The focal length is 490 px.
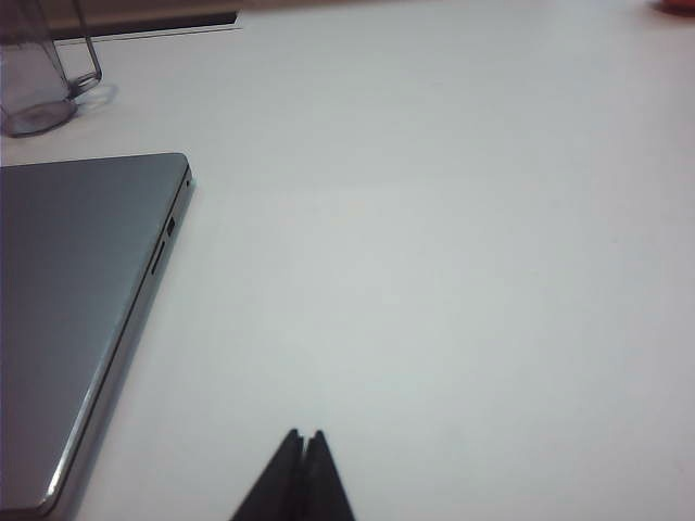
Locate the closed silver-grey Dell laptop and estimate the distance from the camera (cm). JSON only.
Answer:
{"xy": [76, 315], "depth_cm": 23.0}

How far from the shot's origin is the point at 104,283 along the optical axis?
0.799 feet

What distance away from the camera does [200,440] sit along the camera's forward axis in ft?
0.662

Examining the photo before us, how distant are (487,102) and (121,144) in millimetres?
287

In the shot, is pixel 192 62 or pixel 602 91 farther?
pixel 192 62

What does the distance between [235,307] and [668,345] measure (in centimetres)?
20.1

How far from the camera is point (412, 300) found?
0.247 meters

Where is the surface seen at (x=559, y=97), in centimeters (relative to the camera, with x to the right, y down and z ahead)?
(15.9, -12.5, 38.3)

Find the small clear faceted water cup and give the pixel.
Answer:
(38,76)

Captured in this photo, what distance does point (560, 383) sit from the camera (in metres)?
0.207

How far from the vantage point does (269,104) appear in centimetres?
41.6

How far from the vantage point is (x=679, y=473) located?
0.580 feet

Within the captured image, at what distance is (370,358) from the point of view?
22.3 cm

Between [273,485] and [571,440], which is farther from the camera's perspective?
[571,440]

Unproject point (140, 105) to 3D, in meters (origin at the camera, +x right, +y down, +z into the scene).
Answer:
(-0.187, -0.135, 0.436)

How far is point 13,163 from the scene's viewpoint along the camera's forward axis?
0.382 m

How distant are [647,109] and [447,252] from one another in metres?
0.212

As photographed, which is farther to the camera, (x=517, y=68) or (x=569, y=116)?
(x=517, y=68)

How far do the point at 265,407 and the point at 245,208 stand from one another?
0.143 m
